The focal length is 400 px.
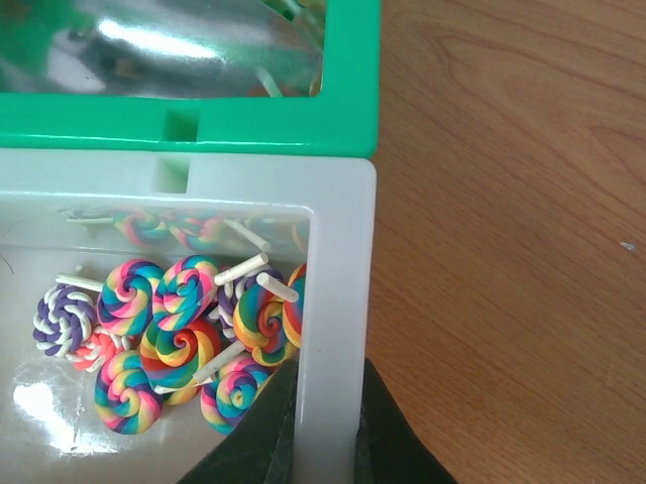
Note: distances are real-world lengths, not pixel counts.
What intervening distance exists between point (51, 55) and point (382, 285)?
0.133m

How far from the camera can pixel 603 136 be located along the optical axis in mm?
143

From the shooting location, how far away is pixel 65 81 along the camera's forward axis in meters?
0.125

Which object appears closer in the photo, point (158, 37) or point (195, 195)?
point (195, 195)

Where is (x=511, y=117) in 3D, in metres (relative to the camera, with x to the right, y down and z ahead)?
(0.070, -0.046, 0.147)

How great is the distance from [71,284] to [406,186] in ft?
0.421

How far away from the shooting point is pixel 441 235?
0.142 m

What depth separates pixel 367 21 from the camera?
8.3 cm

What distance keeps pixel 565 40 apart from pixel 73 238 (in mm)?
192

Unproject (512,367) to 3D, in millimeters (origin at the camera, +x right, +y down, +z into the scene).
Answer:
(63, 42, 132)

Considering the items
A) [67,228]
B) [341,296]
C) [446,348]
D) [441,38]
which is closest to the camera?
[341,296]

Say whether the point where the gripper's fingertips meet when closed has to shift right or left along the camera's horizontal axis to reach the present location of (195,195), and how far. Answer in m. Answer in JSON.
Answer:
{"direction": "left", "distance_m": 0.027}

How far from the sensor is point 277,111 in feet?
0.263

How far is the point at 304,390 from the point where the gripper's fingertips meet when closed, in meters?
0.024

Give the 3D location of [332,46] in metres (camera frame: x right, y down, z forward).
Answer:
(0.002, -0.041, 0.082)

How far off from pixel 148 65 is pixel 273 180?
0.082 m

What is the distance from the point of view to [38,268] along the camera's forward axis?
0.489ft

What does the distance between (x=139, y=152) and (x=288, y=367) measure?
0.182 feet

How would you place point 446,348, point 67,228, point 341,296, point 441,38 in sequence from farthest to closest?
point 441,38
point 446,348
point 67,228
point 341,296

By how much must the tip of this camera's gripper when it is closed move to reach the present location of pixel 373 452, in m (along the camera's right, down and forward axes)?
(0.006, -0.004, -0.039)

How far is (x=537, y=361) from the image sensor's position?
13.2 centimetres

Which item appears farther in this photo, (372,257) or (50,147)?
(372,257)

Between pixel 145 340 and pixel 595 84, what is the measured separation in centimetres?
18.4

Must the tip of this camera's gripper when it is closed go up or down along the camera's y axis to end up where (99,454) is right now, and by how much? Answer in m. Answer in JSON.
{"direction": "down", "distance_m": 0.041}

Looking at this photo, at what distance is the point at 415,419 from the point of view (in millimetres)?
132

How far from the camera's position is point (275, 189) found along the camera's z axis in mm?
79
